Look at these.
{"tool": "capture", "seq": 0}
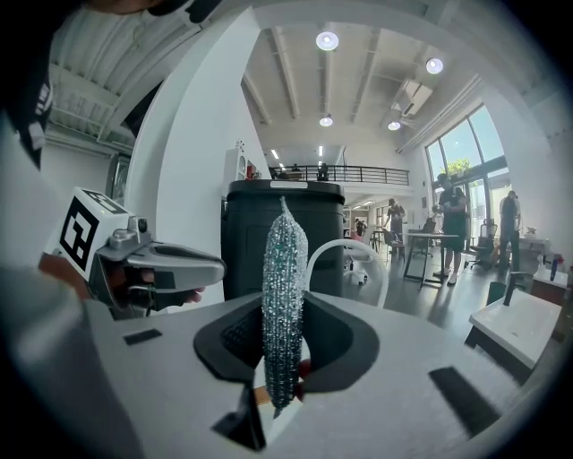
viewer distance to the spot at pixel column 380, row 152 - 18.2 feet
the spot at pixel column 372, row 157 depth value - 18.7 feet
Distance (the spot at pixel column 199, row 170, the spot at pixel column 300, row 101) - 20.6 feet
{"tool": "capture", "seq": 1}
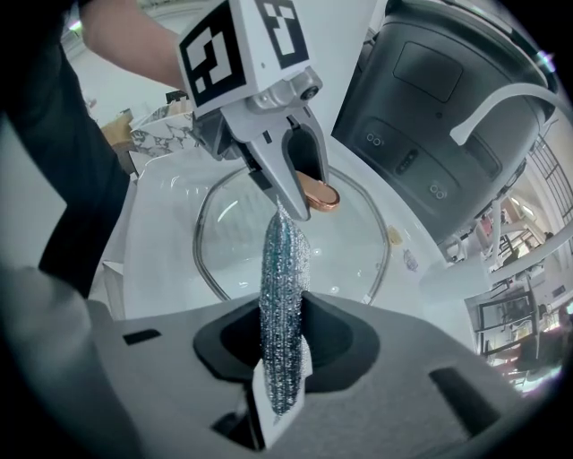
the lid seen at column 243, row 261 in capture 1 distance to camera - 0.6 feet
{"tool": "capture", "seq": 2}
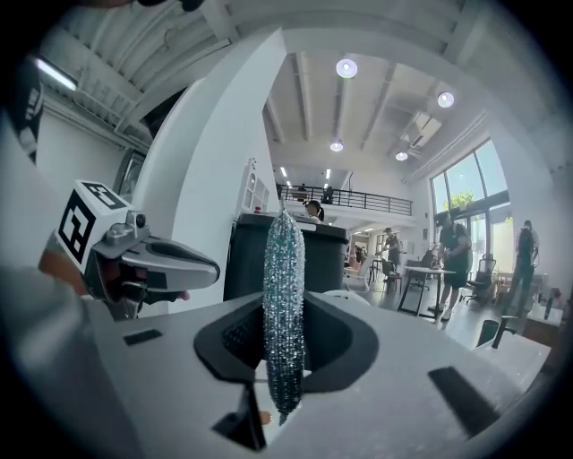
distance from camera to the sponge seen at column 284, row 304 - 0.2 feet
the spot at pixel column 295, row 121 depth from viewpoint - 16.2 feet
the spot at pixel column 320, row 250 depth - 1.8 feet
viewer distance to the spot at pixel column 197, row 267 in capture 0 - 0.3 feet
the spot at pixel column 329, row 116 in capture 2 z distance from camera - 14.6 feet
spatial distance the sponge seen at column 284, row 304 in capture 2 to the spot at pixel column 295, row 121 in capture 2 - 21.7 feet
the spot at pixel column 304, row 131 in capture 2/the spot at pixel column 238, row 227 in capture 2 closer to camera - the spot at pixel column 238, row 227 in capture 2
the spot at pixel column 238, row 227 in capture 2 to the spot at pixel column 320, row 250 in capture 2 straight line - 1.2 feet
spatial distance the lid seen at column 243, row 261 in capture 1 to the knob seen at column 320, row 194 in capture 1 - 0.4 feet
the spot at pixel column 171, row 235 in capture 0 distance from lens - 0.9 feet
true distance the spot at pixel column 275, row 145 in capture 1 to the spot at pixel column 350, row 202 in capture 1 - 0.7 feet
